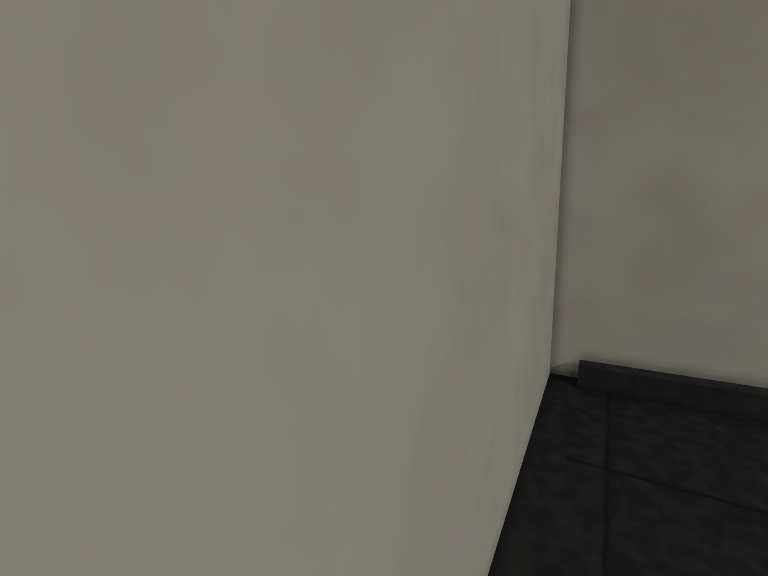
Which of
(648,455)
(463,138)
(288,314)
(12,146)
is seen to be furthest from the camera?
(648,455)

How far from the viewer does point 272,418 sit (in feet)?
0.66

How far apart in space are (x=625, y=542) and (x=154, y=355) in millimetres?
997

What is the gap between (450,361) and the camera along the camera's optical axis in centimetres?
44.3

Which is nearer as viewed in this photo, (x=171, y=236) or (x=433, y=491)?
(x=171, y=236)

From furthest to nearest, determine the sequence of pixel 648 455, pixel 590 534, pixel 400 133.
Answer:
pixel 648 455, pixel 590 534, pixel 400 133

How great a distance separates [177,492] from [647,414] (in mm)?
1406

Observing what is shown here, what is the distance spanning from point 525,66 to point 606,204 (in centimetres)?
74.5

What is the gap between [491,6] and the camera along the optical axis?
474 millimetres

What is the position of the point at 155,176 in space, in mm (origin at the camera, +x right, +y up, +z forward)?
(-85, 42, 140)

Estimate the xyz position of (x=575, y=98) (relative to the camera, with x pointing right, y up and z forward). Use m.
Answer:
(0.613, 0.607, 1.199)

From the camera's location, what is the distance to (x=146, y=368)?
142mm

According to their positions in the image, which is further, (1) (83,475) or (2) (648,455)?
(2) (648,455)

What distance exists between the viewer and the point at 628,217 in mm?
1209

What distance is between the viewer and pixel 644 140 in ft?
3.74

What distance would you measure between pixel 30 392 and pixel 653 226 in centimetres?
145.2

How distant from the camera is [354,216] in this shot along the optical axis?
25.2 centimetres

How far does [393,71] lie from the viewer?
0.28 m

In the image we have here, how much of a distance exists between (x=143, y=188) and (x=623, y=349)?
4.986ft

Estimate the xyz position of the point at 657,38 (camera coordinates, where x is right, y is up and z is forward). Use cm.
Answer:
(77.9, 71.1, 106.7)

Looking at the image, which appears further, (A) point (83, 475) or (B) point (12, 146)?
(A) point (83, 475)

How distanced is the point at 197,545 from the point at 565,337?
1453 mm

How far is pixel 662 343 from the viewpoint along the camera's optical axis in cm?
125.0
